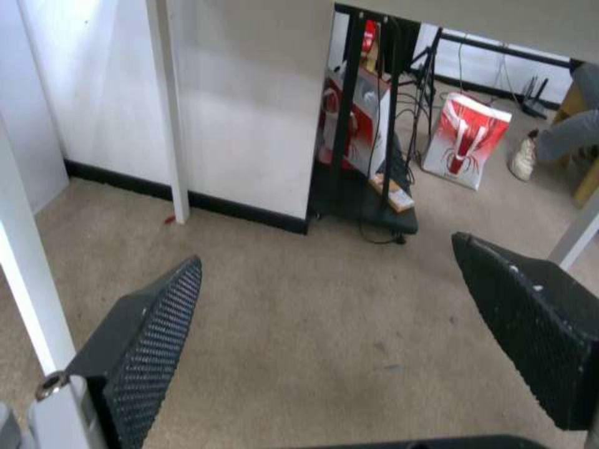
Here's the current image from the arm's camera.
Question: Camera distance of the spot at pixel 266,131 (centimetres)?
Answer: 95cm or so.

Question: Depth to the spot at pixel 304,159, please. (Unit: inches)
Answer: I'd estimate 39in.

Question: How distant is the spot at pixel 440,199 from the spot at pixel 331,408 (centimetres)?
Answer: Close to 101cm.

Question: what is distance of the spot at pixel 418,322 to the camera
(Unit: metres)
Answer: Roughly 0.94m.

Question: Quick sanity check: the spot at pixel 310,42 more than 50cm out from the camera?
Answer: yes

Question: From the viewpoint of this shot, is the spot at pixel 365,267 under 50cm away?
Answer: no

